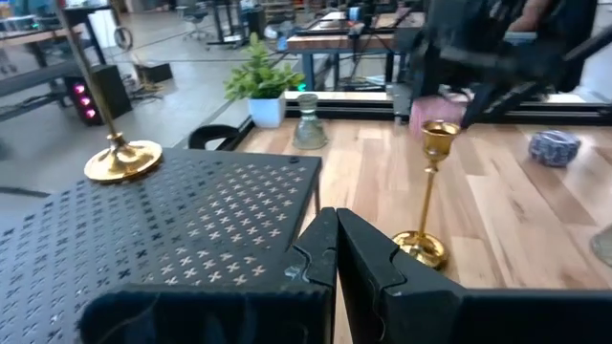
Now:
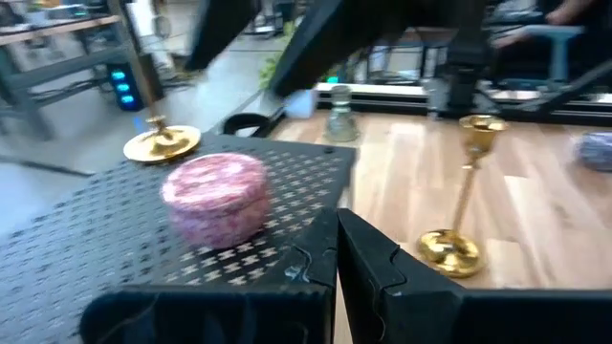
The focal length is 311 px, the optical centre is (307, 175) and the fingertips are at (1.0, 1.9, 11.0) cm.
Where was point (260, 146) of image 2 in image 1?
[224, 159]
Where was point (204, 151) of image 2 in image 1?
[166, 167]
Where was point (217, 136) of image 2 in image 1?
[182, 150]
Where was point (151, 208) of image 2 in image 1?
[110, 230]
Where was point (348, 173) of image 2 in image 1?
[315, 181]
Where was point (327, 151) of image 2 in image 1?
[292, 161]
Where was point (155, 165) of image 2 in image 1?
[115, 184]
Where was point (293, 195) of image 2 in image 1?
[257, 207]
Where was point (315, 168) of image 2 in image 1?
[280, 179]
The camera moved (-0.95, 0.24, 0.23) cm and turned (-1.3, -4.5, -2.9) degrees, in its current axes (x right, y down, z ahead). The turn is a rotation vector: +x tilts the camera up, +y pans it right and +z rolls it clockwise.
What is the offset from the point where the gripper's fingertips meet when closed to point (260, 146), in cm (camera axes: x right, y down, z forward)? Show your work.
Same point in image 1: (224, 159)
Lens distortion: small
Without the rotation = (224, 159) rotated by (1.3, 4.5, 2.9) degrees = (251, 149)
Parallax in x = 251 − 260 = -9 px, too small to triangulate
Depth ≈ 30.4 cm
Right of the camera = (x − centre x) × depth / focal length = (260 − 307) × 30.4 / 311 = -4.6 cm
Down from the camera = (y − centre y) × depth / focal length = (146 − 175) × 30.4 / 311 = -2.8 cm
Offset = (right, down, depth) − fingertips = (-4.6, -2.8, 30.4) − (1.0, 1.9, 11.0) = (-5.6, -4.7, 19.4) cm
Between the fingers? no
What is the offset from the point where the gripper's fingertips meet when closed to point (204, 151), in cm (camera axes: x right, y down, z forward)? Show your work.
Same point in image 1: (166, 167)
Lens distortion: small
Without the rotation = (166, 167) rotated by (1.3, 4.5, 2.9) degrees = (195, 154)
Parallax in x = 195 − 204 = -9 px, too small to triangulate
Depth ≈ 30.4 cm
Right of the camera = (x − centre x) × depth / focal length = (204 − 307) × 30.4 / 311 = -10.1 cm
Down from the camera = (y − centre y) × depth / focal length = (151 − 175) × 30.4 / 311 = -2.3 cm
Offset = (right, down, depth) − fingertips = (-10.1, -2.3, 30.4) − (1.0, 1.9, 11.0) = (-11.1, -4.2, 19.4) cm
Between the fingers? no
